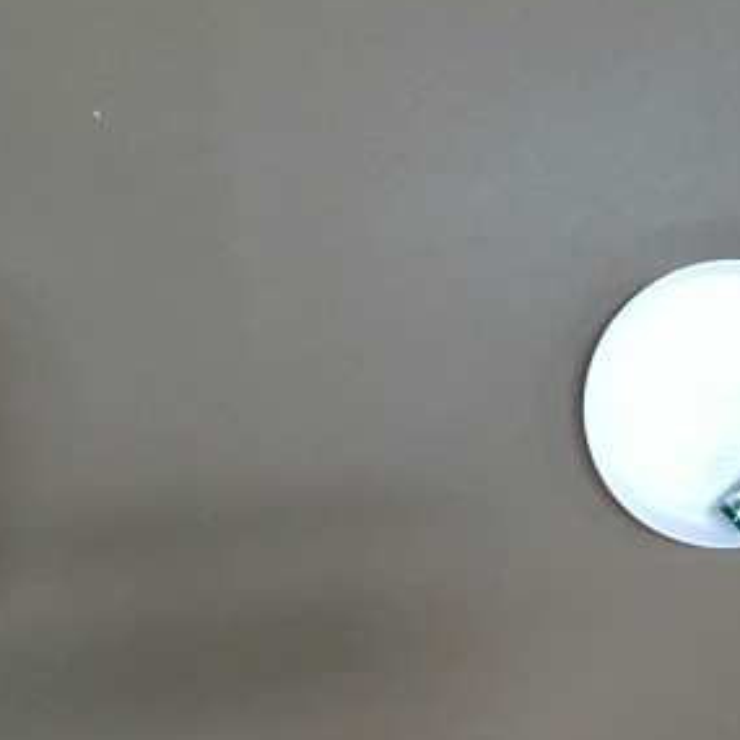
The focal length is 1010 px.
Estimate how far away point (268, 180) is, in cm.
64.6
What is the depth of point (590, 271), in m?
0.649
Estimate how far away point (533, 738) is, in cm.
68.5
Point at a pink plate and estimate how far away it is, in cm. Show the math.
Pixel: (699, 382)
Edge pixels: (728, 260), (728, 549)
Size in the image = 549 − 260 = 289 px
Actual size ≈ 18.6 cm
Distance from the camera = focal length × actual size / size in the image = 1010 × 18.6 / 289 = 65.0 cm
